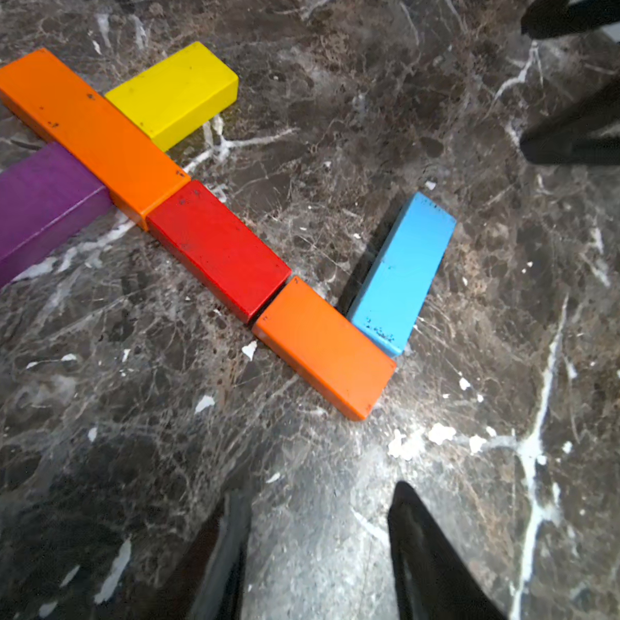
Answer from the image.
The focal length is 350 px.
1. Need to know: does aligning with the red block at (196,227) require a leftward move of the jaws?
yep
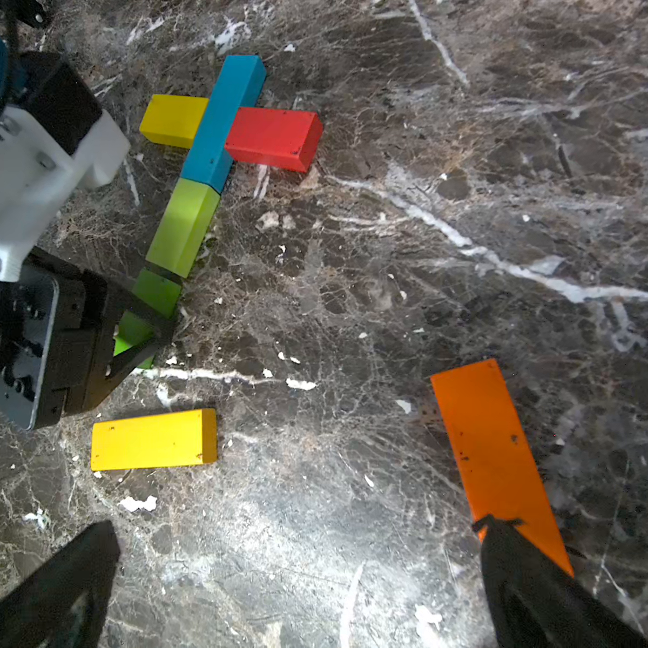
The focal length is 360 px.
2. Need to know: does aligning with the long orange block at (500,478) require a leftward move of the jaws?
nope
